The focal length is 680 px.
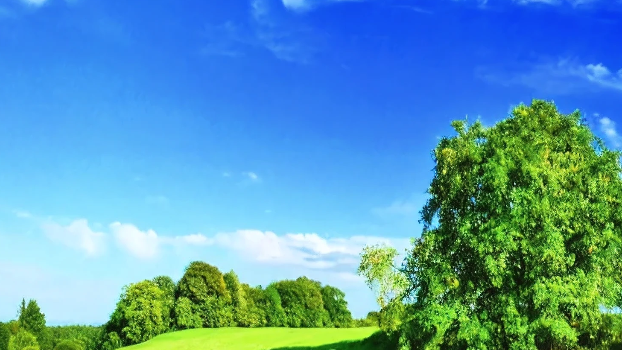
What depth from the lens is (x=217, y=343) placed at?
221 feet

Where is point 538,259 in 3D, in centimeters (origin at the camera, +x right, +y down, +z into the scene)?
(1015, 387, 3349)

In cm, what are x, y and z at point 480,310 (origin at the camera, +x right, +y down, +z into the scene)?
(795, 653, 3483)

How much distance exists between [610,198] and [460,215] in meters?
8.48

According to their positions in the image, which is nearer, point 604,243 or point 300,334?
point 604,243

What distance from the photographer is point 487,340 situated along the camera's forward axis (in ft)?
109

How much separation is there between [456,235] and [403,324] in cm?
534

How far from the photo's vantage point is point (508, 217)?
34419mm

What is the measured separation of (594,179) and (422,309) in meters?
11.6

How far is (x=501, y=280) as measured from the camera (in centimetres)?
3376

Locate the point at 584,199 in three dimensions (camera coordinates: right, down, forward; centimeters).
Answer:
(1322, 122, 3655)

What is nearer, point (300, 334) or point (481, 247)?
point (481, 247)

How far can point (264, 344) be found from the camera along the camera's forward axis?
208 ft

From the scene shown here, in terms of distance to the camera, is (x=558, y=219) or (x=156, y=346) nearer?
(x=558, y=219)

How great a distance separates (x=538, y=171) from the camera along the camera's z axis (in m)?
35.2

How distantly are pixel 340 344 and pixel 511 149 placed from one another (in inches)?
921

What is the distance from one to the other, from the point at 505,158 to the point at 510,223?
3572mm

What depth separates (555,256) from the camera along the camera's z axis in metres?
33.3

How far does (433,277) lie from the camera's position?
115 feet

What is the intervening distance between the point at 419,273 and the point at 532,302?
18.6 ft

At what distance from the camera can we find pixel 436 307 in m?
33.4
